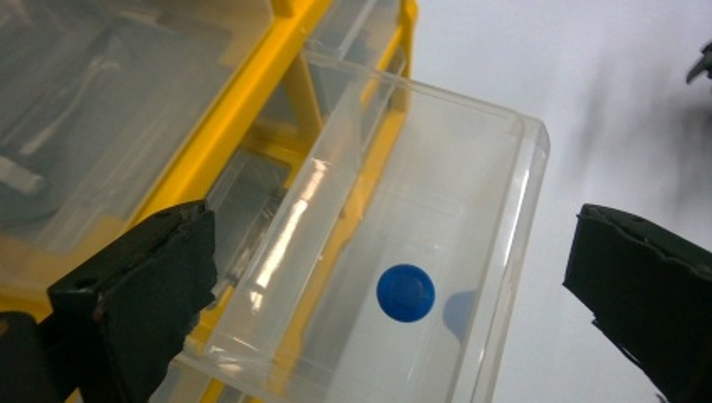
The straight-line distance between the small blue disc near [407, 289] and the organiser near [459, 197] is 5.5 centimetres.
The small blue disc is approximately 2.8 centimetres in width.
